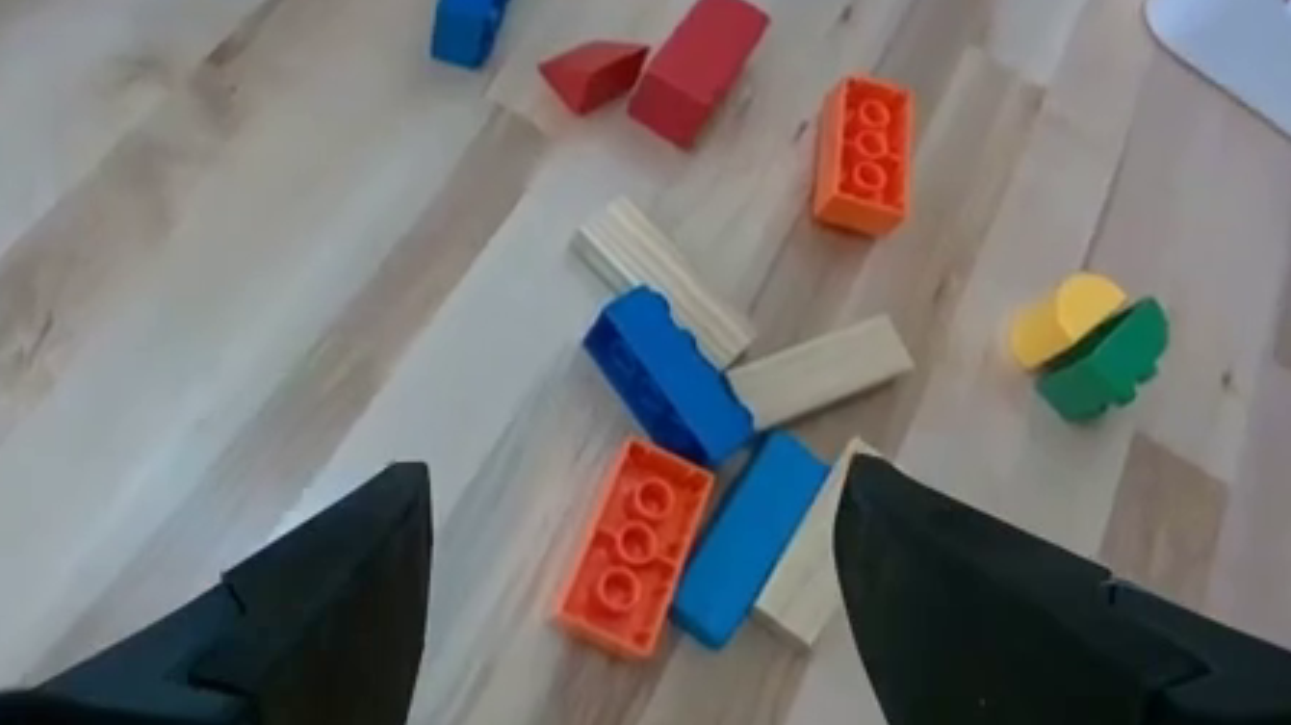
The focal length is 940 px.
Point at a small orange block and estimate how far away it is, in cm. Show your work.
Position in the image: (659, 486)
Opposite edges: (600, 645), (671, 455)
Size in pixels = √((671 − 600)² + (645 − 455)²) = 203 px
True size ≈ 6.8 cm
Depth = focal length × true size ÷ size in pixels = 940 × 6.8 ÷ 203 = 31.5 cm
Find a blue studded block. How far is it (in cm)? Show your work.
Position in the image: (671, 385)
Opposite edges: (610, 305), (723, 455)
Size in pixels = √((723 − 610)² + (455 − 305)²) = 188 px
True size ≈ 6.4 cm
Depth = focal length × true size ÷ size in pixels = 940 × 6.4 ÷ 188 = 32.0 cm
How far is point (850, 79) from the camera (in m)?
0.401
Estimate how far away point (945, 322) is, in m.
0.389
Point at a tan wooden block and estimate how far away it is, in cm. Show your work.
Position in the image: (628, 252)
Opposite edges: (593, 218), (736, 361)
Size in pixels = √((736 − 593)² + (361 − 218)²) = 202 px
True size ≈ 7.6 cm
Depth = focal length × true size ÷ size in pixels = 940 × 7.6 ÷ 202 = 35.4 cm
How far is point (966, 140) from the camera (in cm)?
43.0
